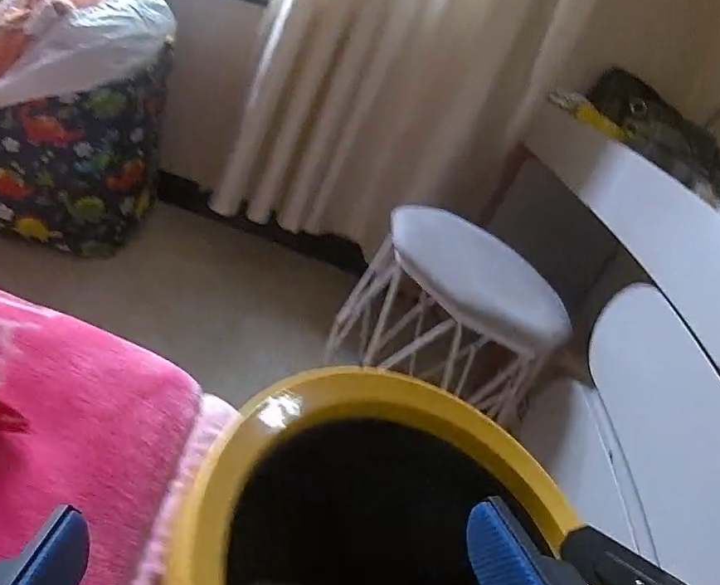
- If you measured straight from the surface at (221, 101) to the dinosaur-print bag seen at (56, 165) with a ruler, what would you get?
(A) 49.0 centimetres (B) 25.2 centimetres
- A
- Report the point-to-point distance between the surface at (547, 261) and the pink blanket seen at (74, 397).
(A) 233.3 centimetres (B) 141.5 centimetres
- B
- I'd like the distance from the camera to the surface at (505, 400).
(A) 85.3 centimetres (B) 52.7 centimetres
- A
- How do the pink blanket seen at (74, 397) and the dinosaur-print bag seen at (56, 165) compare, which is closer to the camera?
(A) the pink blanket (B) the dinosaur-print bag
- A
